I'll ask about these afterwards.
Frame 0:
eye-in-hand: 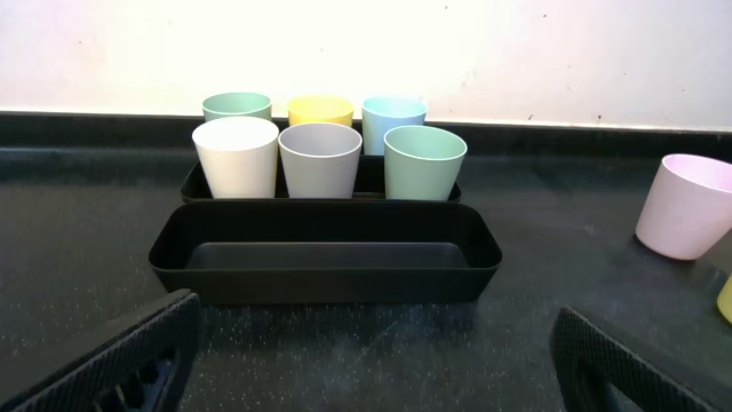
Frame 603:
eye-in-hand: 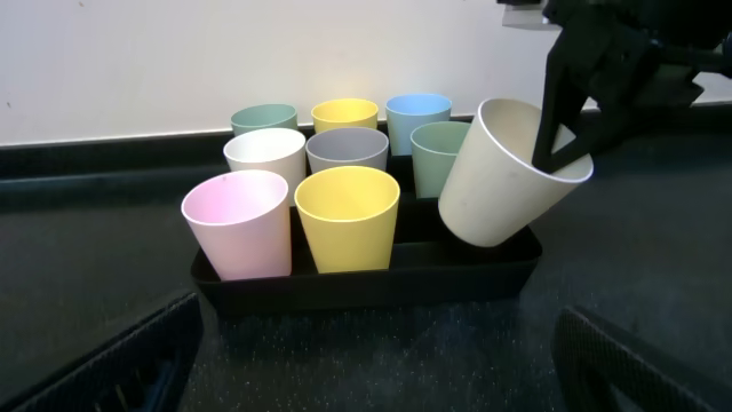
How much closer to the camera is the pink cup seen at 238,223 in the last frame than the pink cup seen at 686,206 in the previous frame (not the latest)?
91 millimetres
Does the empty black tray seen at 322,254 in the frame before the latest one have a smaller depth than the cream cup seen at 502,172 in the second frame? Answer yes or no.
no
